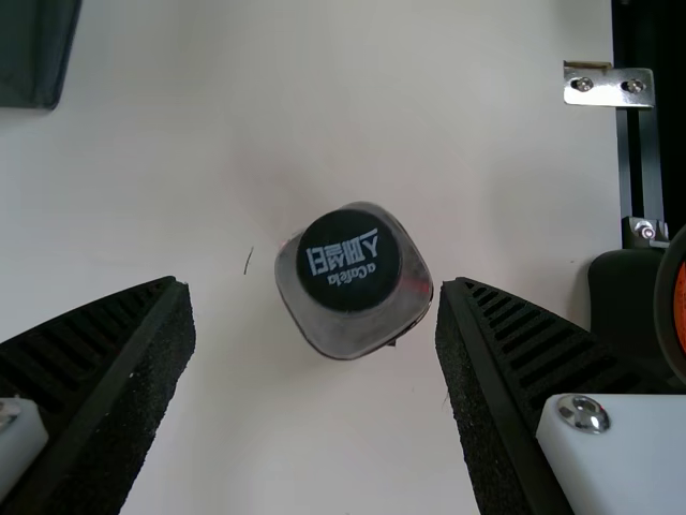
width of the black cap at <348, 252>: 3.6 centimetres.
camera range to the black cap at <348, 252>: 14.7 centimetres.
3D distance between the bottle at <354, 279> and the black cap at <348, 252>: 1.0 centimetres.
